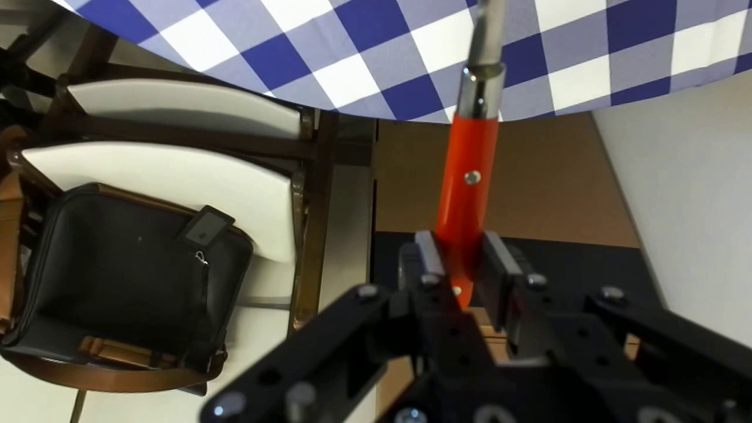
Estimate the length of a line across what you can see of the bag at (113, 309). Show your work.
True span: about 34.0 cm
Edges: (102, 390), (129, 193)
Span in pixels = sqrt((129 - 102)^2 + (390 - 193)^2) = 199 px
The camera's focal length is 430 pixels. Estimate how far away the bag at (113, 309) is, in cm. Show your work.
Depth = focal length * true span / span in pixels = 430 * 34.0 / 199 = 73.5 cm
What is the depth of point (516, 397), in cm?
7.7
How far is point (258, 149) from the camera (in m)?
0.797
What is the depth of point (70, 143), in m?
0.679
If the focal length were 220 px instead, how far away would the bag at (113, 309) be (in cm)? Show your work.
Depth = focal length * true span / span in pixels = 220 * 34.0 / 199 = 37.6 cm
